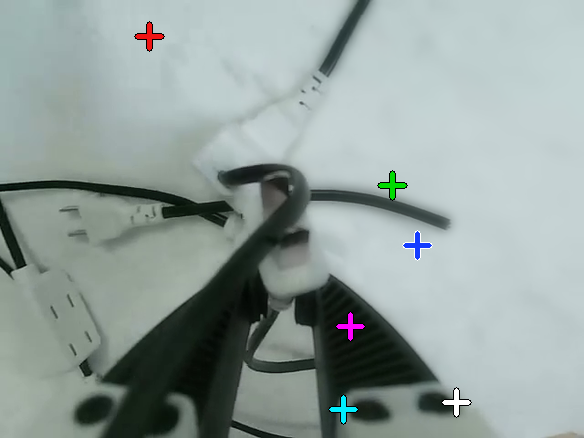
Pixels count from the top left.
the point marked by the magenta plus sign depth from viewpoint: 10.2 centimetres
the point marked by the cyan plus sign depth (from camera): 7.6 centimetres
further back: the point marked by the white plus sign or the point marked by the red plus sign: the point marked by the red plus sign
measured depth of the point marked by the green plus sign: 18.2 centimetres
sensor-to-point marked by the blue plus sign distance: 19.2 centimetres
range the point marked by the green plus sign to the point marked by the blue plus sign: 3.3 centimetres
